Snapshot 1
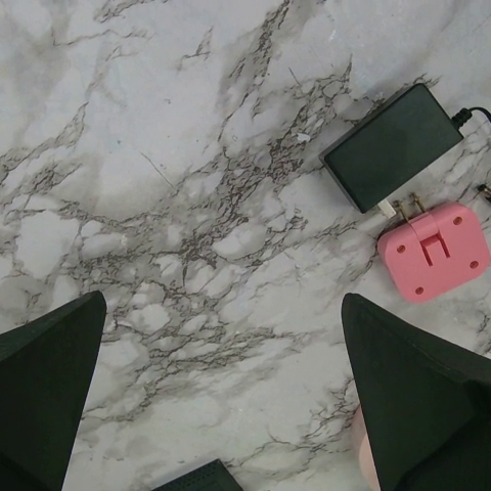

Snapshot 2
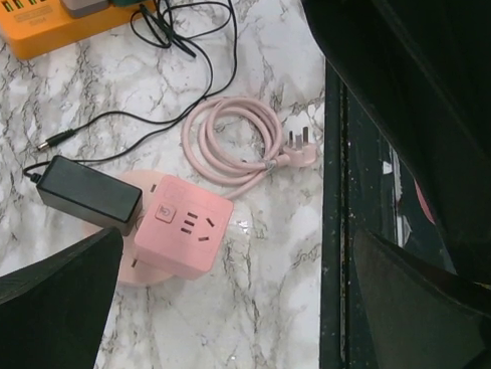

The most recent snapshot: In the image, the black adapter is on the left.
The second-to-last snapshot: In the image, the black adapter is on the right.
